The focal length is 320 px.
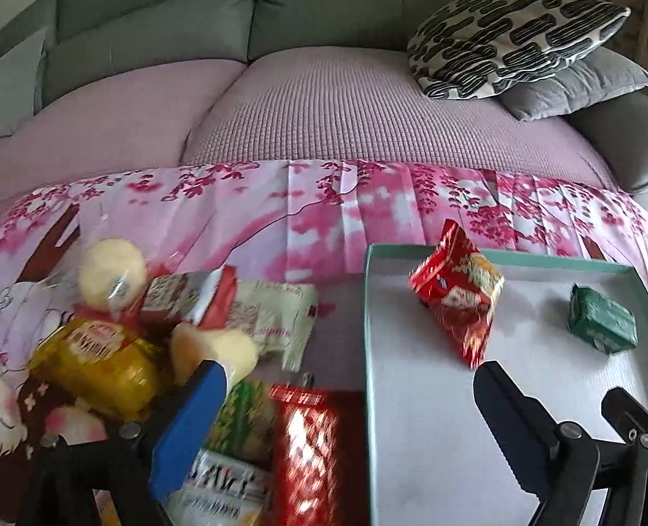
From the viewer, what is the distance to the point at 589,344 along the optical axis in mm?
190

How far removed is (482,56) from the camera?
0.384 metres

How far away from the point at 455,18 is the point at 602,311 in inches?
21.74

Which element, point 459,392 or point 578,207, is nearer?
point 459,392

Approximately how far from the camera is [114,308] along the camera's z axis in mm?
182

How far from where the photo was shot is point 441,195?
299 millimetres

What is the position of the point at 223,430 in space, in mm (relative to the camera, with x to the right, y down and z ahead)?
(-55, 88, 146)

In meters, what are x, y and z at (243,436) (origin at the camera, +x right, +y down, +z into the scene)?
(-0.044, 0.089, 0.145)

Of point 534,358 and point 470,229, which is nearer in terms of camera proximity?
point 534,358

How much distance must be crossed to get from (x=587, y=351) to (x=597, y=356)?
0.044ft

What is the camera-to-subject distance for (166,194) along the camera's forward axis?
292 mm

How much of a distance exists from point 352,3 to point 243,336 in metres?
0.860

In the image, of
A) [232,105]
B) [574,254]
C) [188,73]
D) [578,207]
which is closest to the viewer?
[574,254]

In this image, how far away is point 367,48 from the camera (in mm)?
692

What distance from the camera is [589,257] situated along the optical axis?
25.5cm

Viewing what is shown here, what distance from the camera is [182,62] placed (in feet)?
2.177

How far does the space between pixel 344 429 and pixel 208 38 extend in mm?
930

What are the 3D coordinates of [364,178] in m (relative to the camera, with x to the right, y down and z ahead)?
(0.040, -0.086, 0.313)

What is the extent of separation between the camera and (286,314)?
194 millimetres

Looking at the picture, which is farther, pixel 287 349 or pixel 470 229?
pixel 470 229

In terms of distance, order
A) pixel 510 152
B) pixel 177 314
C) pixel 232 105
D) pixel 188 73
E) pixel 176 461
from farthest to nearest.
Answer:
pixel 188 73, pixel 232 105, pixel 510 152, pixel 177 314, pixel 176 461

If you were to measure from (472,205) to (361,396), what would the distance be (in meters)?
0.227

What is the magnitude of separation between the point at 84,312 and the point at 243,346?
15.6 cm
